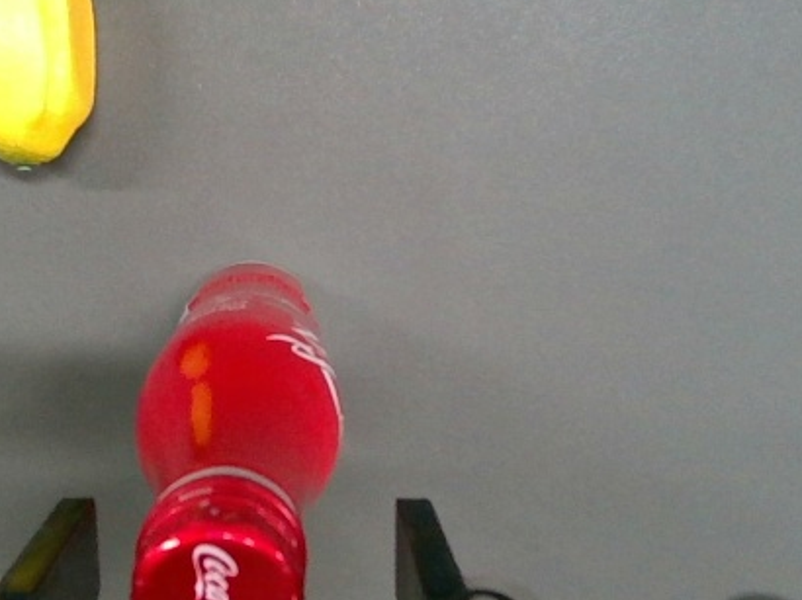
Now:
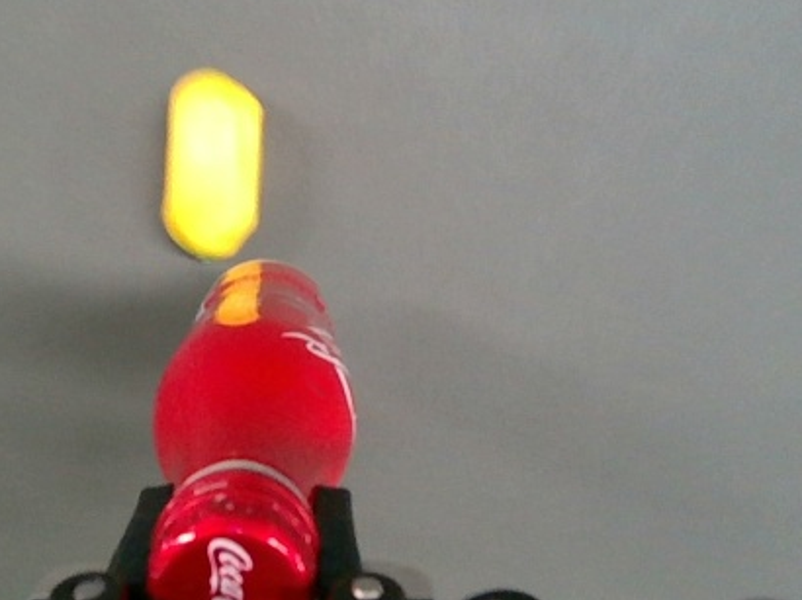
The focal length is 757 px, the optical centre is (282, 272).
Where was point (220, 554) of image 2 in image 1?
moved
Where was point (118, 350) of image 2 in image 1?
out of view
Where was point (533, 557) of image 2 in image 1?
[519, 538]
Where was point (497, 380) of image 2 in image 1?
[445, 299]
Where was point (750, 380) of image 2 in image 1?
[776, 272]
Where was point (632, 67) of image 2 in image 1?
out of view
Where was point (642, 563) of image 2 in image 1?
[664, 533]
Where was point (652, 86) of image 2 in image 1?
out of view
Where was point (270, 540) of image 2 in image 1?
moved
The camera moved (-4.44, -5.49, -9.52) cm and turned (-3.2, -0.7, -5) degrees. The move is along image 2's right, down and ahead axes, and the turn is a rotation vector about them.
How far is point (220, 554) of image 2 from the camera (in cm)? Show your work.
Match in image 1: it moved, so can't triangulate
Depth by eye: about 10.8 cm
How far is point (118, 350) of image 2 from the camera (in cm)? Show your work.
Match in image 1: out of view, so can't triangulate
Depth by eye: about 37.9 cm
